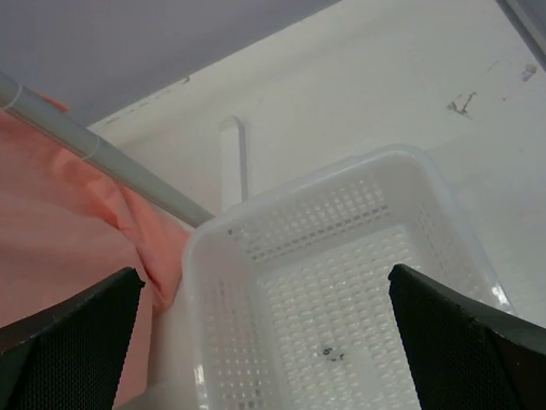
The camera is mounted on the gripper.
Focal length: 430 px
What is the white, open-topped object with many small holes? A plastic basket
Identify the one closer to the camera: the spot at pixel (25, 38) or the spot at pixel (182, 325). spot at pixel (182, 325)
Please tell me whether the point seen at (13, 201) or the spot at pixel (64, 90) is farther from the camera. spot at pixel (64, 90)
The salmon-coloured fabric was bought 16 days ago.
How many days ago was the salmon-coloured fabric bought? The salmon-coloured fabric was bought 16 days ago.
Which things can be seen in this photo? In view are a white plastic basket, salmon-coloured fabric, a grey pole, a white strip and two black gripper jaws.
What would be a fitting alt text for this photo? A gripper's two dark jaws reach toward an almost empty perforated basket on a pale surface.
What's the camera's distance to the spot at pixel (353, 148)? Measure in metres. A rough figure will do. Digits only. 0.54
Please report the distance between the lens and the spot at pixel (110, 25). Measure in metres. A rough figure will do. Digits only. 0.65
